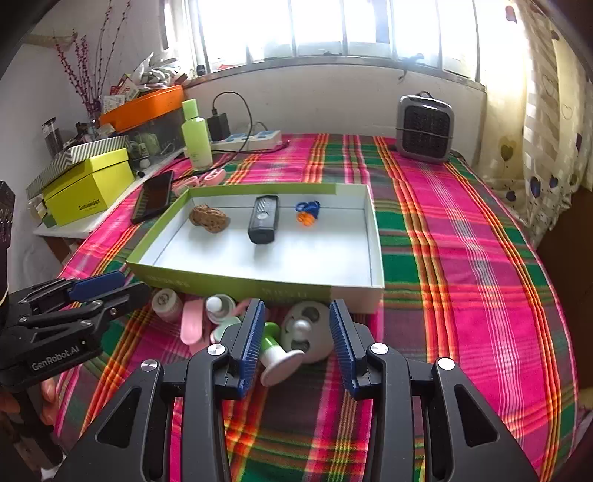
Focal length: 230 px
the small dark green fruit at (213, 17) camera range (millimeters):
no small dark green fruit in view
the surface at (212, 376) depth (from camera) (millimeters):
64
the green-walled white tray at (374, 237) camera range (millimeters):
192
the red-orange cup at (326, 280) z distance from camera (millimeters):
not in the image
